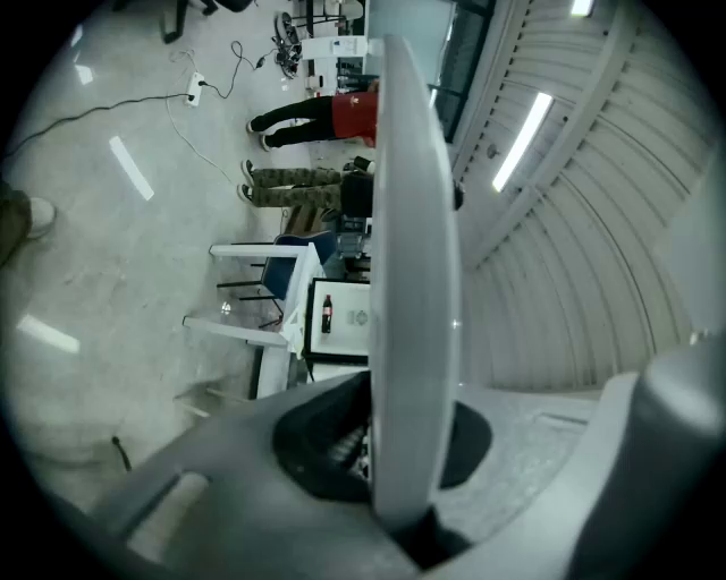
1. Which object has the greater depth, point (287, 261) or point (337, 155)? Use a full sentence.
Checking point (287, 261) against point (337, 155), the farther from the camera turns out to be point (337, 155).
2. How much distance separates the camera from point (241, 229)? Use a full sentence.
Along the camera's viewing axis, point (241, 229) is 1.41 m out.
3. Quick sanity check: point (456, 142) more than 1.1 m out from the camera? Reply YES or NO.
YES.
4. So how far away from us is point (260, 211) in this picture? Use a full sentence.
Along the camera's viewing axis, point (260, 211) is 1.68 m out.
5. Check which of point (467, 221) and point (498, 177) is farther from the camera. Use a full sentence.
Depth comparison of point (467, 221) and point (498, 177): the farther is point (467, 221).
